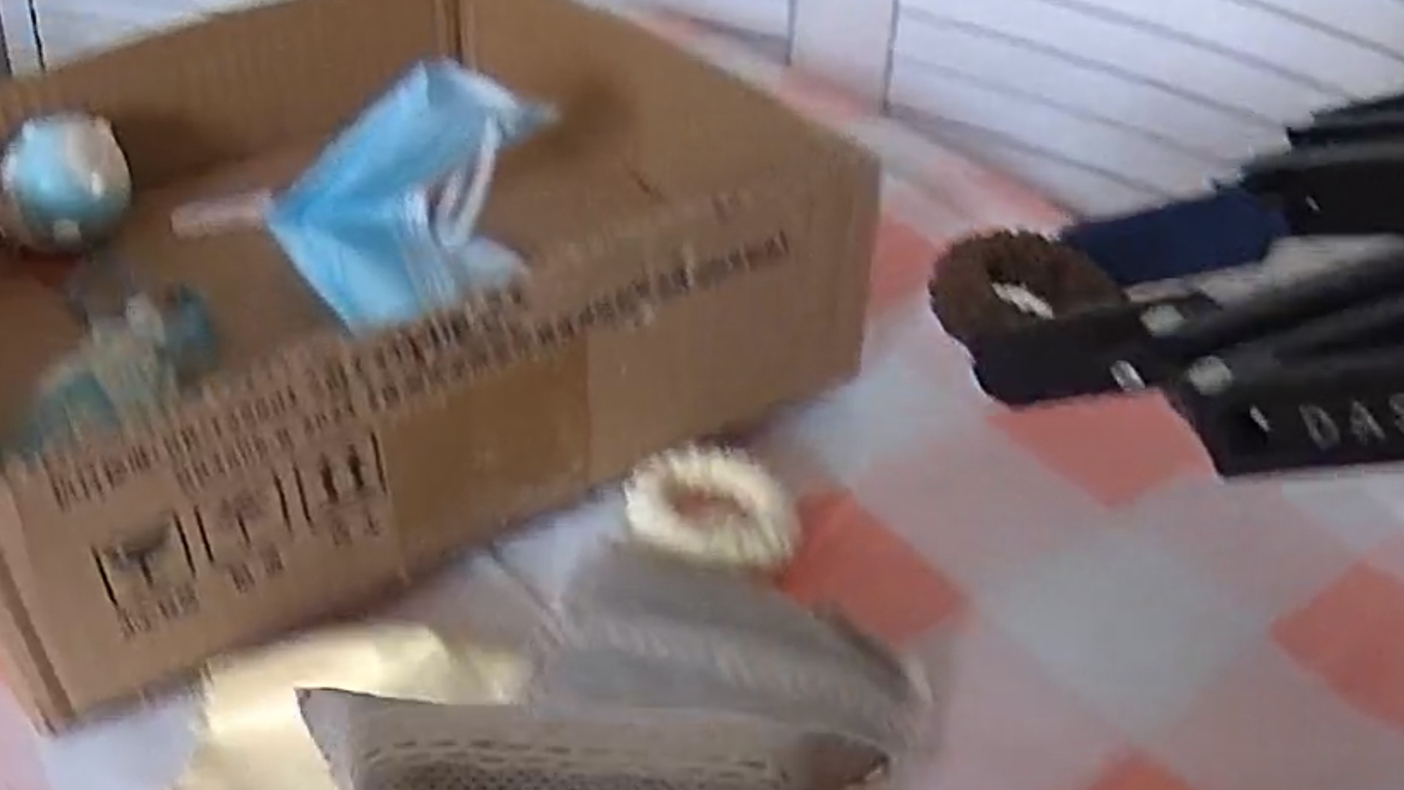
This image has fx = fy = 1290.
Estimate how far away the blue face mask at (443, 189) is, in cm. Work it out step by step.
Physical size ≈ 8.3 cm
Endpoints: (323, 298), (537, 105)
Size in the image = √((537 - 323)² + (298 - 105)²) = 288 px
Distance = focal length · physical size / size in the image = 1290 · 8.3 / 288 = 37.2 cm
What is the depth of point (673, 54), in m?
0.39
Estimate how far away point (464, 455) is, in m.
0.30
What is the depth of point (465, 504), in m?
0.31
